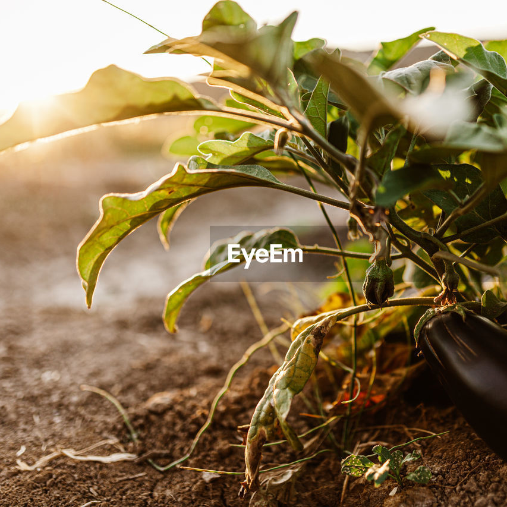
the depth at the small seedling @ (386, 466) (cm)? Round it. Approx. 44 centimetres
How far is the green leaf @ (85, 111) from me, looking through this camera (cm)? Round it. Approx. 39 centimetres
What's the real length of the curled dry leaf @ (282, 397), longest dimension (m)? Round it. Approx. 0.16 metres
